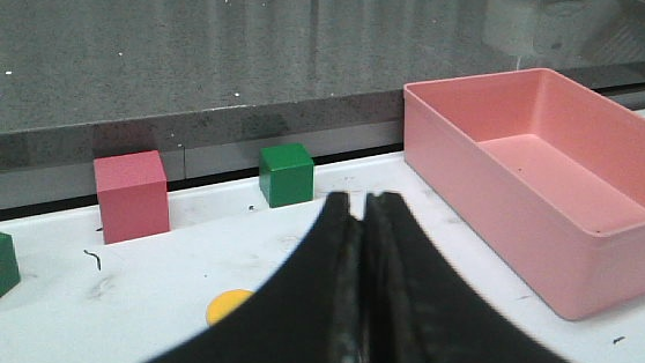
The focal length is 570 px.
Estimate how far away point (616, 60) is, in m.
0.894
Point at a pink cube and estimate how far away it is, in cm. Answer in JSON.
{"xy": [130, 180], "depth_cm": 53.6}
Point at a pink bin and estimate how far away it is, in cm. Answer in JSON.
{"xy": [605, 207], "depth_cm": 67.2}
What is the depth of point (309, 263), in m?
0.085
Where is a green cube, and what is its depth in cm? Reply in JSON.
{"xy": [286, 164], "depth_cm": 60.6}
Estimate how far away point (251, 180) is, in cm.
66.0
